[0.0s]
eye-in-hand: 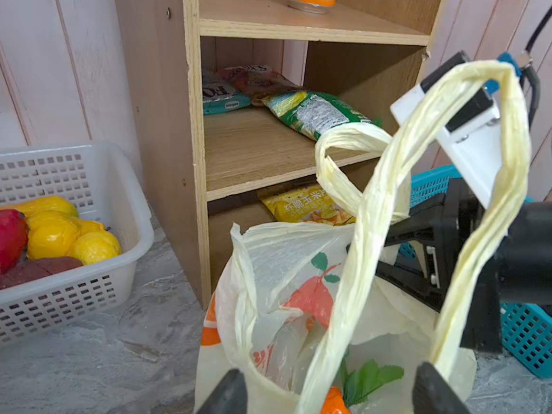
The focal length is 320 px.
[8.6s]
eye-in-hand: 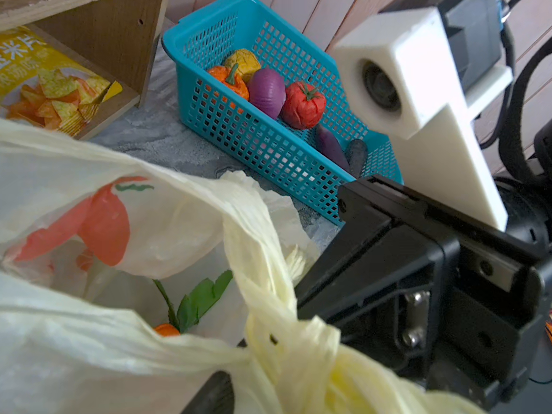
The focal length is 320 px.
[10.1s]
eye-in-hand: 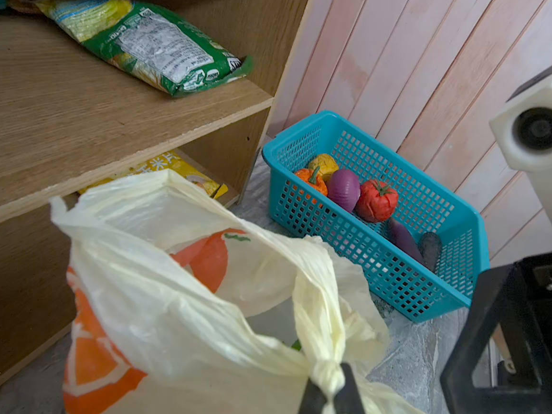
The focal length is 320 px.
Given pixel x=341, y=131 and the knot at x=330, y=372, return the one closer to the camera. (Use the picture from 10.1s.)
The knot at x=330, y=372
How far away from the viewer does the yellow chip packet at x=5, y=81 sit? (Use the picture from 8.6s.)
Around 33.3 centimeters
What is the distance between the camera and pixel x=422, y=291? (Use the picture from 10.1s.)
Around 40.3 centimeters
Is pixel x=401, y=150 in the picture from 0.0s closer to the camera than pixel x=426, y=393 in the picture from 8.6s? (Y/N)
N
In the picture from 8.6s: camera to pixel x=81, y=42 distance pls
Around 40.4 centimeters
